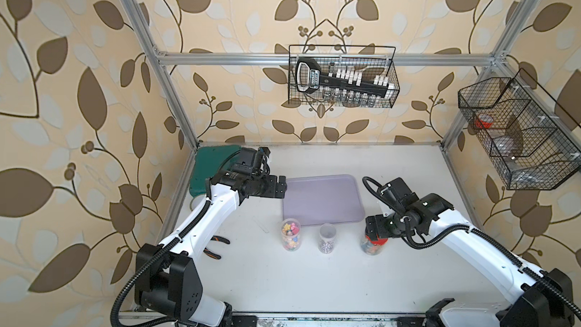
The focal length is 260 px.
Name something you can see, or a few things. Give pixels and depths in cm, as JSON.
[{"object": "clear jar dark beads", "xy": [327, 234], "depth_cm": 86.5}, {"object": "clear jar colourful candies", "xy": [291, 228], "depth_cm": 86.7}, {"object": "black socket set rail", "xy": [339, 86], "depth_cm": 86.8}]
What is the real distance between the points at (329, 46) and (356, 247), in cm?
70.4
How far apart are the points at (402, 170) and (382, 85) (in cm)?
46.1
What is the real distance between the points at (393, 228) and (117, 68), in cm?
91.3
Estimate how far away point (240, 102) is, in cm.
109.2
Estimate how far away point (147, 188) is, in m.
0.925
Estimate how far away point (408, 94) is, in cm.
105.7
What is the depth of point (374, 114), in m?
1.140
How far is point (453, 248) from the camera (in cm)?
52.0
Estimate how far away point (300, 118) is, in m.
1.150
